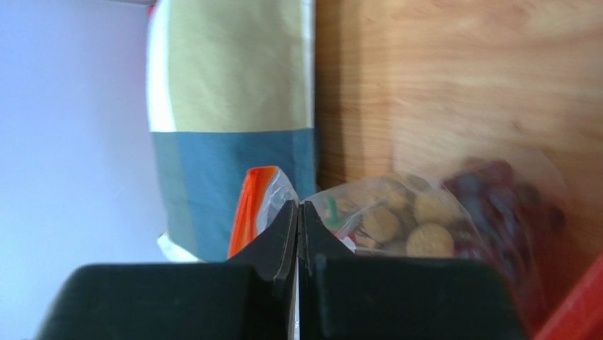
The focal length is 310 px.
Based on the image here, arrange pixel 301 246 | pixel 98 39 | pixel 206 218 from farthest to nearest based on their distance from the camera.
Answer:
pixel 98 39
pixel 206 218
pixel 301 246

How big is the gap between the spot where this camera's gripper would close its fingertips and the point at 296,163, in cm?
18.5

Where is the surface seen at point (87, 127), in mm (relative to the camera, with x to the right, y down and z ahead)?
(-535, -103, 769)

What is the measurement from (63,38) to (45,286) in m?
0.625

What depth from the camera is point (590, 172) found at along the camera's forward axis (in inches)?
7.74

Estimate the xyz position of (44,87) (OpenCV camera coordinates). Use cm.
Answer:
(-58.9, -18.7, 70.3)

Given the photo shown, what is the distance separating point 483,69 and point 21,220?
3.193 ft

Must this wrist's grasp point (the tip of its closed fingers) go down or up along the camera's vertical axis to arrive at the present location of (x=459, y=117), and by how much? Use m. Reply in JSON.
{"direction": "up", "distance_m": 0.060}

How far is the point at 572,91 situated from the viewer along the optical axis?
0.196 metres

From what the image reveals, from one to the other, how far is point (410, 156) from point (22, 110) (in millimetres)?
842

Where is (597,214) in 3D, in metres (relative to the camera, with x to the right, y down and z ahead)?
(0.196, 0.030, 0.198)

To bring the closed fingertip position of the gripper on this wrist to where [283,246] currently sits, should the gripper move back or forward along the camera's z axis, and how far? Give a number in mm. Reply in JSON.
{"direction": "back", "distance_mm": 62}

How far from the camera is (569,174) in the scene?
8.08 inches

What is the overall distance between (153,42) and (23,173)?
567 millimetres

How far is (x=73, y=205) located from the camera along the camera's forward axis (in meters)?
0.783

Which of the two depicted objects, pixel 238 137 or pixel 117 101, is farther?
pixel 117 101

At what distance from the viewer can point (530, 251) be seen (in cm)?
21.9

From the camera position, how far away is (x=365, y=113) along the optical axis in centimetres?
33.5

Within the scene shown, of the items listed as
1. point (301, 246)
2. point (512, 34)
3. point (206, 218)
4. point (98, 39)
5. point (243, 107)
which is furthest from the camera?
point (98, 39)

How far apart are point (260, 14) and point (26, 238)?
83.6 centimetres

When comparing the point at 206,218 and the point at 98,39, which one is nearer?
the point at 206,218

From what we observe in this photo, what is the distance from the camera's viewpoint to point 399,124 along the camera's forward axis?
30.4 cm

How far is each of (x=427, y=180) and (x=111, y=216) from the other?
2.818ft

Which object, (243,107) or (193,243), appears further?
(193,243)

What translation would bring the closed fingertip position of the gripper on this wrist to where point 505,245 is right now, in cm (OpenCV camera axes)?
(14.7, 3.7, 6.4)

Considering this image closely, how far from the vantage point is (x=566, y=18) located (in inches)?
7.59

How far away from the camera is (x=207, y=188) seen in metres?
0.344
